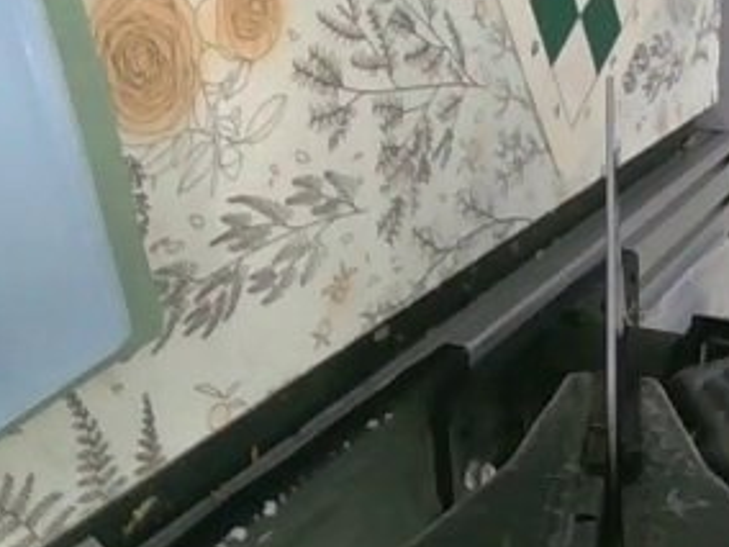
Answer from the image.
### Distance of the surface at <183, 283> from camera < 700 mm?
Yes.

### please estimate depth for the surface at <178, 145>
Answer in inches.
Looks like 12.2 in.

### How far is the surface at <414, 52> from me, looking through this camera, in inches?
It's 15.6 in away.

